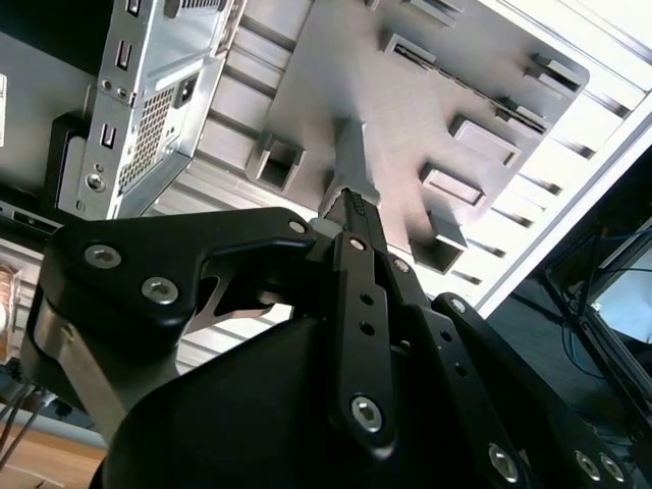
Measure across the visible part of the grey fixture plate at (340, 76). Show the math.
Real size ~ 21.5 cm
Opposite edges: (291, 60), (524, 162)
Apparent size = sqrt((524 - 291)**2 + (162 - 60)**2) = 254 px
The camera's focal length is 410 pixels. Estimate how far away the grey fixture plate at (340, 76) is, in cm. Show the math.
Distance from the camera = focal length * real size / apparent size = 410 * 21.5 / 254 = 34.7 cm
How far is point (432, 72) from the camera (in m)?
0.315
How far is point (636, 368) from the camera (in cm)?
111.3
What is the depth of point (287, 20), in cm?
30.6
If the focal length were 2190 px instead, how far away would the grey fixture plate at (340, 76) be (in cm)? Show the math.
Distance from the camera = focal length * real size / apparent size = 2190 * 21.5 / 254 = 185.4 cm
